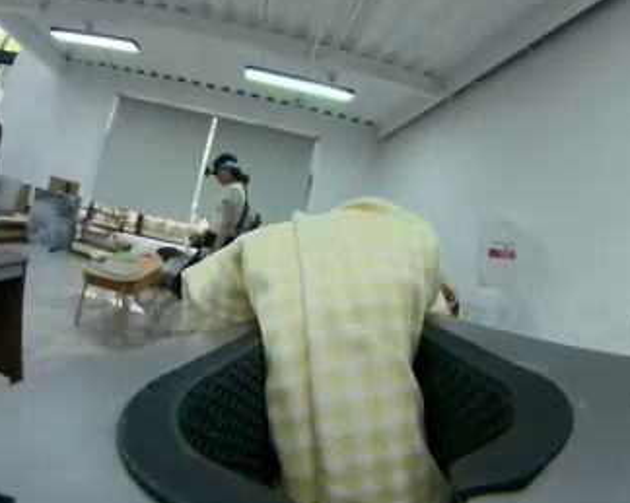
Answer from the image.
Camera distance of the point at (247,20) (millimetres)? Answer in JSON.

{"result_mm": 2125}

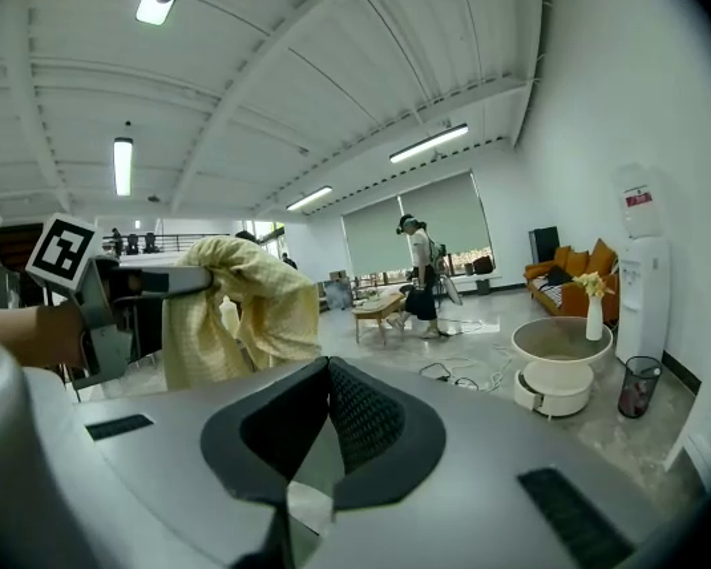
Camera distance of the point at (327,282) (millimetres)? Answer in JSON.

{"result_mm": 5106}

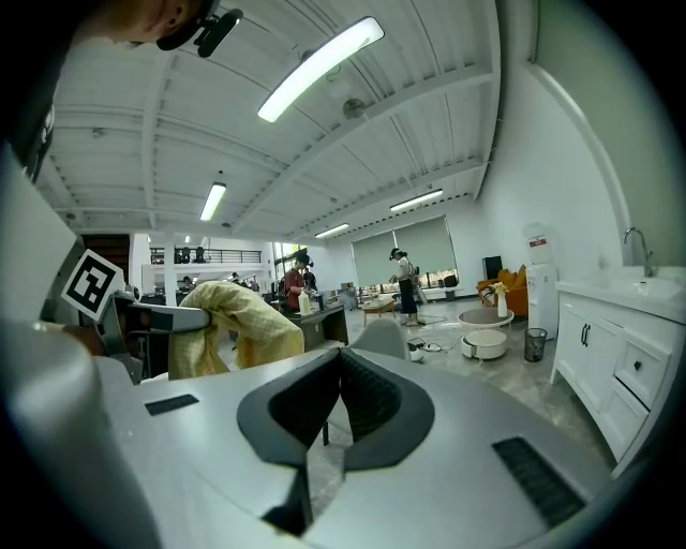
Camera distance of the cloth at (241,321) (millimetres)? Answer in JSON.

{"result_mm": 185}

